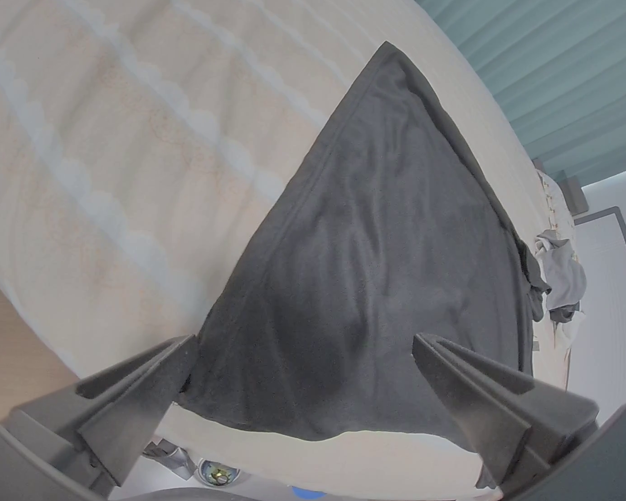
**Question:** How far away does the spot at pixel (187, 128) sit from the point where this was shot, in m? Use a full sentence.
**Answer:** The distance from the camera to the spot at pixel (187, 128) is 0.114 m.

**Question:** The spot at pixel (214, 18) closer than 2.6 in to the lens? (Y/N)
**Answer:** N

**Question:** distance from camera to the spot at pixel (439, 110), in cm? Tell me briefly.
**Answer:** The spot at pixel (439, 110) sits 25.9 cm from the camera.

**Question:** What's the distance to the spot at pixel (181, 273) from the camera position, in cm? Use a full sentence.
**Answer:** Measured from the camera, the spot at pixel (181, 273) is 10.4 cm away.

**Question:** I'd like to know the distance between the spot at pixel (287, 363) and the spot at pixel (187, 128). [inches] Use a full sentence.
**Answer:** The spot at pixel (287, 363) and the spot at pixel (187, 128) sit about 5.6 in from each other.

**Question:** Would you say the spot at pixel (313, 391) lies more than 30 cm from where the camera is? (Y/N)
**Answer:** N

